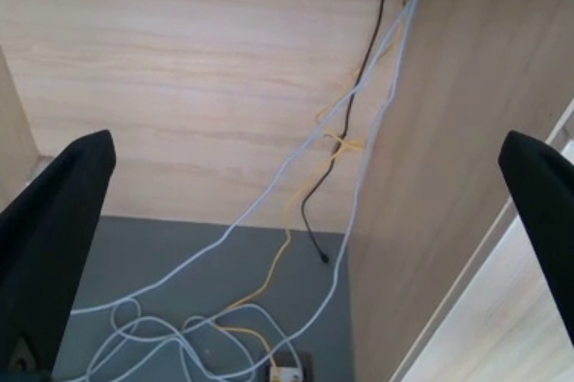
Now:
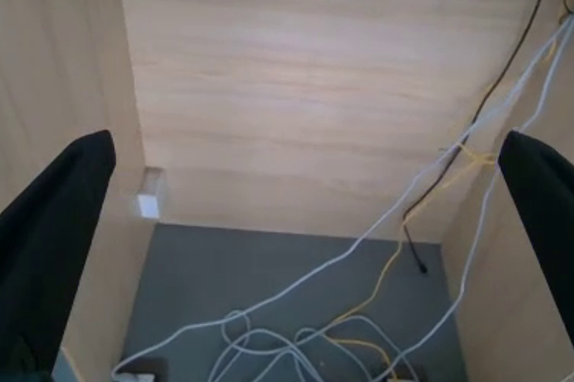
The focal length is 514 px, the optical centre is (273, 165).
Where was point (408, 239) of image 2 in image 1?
[307, 228]
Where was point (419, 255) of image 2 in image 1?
[319, 245]
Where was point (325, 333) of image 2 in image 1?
[214, 321]
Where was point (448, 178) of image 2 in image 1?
[337, 166]
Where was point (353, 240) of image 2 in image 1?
[258, 230]
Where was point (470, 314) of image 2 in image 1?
[359, 302]
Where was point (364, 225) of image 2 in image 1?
[268, 215]
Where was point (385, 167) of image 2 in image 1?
[275, 155]
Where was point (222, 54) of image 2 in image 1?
[87, 39]
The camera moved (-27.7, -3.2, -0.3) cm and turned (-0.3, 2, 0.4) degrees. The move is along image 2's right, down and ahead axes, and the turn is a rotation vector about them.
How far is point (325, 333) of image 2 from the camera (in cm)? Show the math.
Same point in image 1: (214, 321)
Lens distortion: small
With the camera's turn undone = (214, 321) rotated by (0.3, -2, -0.4) degrees = (197, 319)
Disparity in x = 197 - 325 = -128 px
Pixels from centre = 197 - 273 = -76 px
Depth = (focal length × move right - pixels from centre × move ahead) / disparity = (514 × (-27.7) - (-76) × (-0.3)) / (-128) = (-14237.8 - 22.8) / (-128) = -14260.6 / (-128) = 111.4 cm
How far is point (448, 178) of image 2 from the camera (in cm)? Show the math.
Same point in image 1: (337, 166)
Lens distortion: small
With the camera's turn undone = (337, 166) rotated by (0.3, -2, -0.4) degrees = (319, 163)
Disparity in x = 319 - 448 = -129 px
Pixels from centre = 319 - 273 = 46 px
Depth = (focal length × move right - pixels from centre × move ahead) / disparity = (514 × (-27.7) - 46 × (-0.3)) / (-129) = (-14237.8 - (-13.8)) / (-129) = -14224 / (-129) = 110.3 cm
